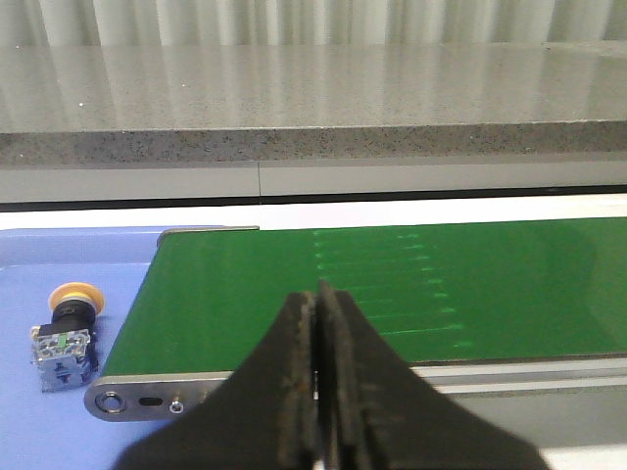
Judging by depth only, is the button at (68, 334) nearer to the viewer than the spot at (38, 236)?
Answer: Yes
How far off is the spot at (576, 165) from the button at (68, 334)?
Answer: The 3D distance between the button at (68, 334) and the spot at (576, 165) comes to 57.0 cm.
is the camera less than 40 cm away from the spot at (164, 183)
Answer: No
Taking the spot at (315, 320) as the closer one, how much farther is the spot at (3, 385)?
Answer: The distance from the camera to the spot at (3, 385) exceeds that to the spot at (315, 320) by 21.8 cm.
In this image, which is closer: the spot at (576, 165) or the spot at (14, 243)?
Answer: Between the spot at (14, 243) and the spot at (576, 165), the nearer to the camera turns out to be the spot at (14, 243).
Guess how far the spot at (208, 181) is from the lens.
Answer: The spot at (208, 181) lies at roughly 57.2 cm from the camera.
